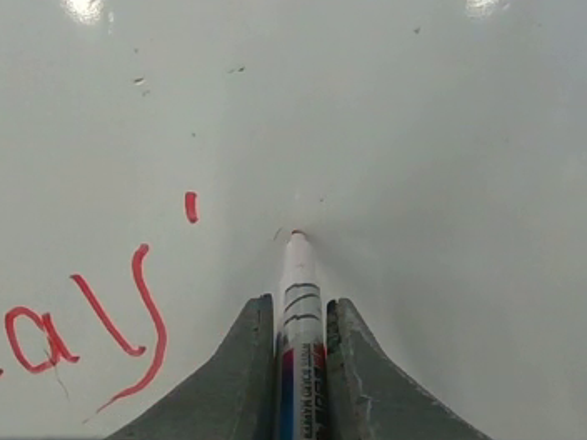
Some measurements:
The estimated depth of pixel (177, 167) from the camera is 212 millimetres.
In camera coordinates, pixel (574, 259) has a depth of 214 millimetres.
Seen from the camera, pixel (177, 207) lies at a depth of 218 millimetres.
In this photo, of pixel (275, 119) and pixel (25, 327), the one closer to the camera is pixel (275, 119).
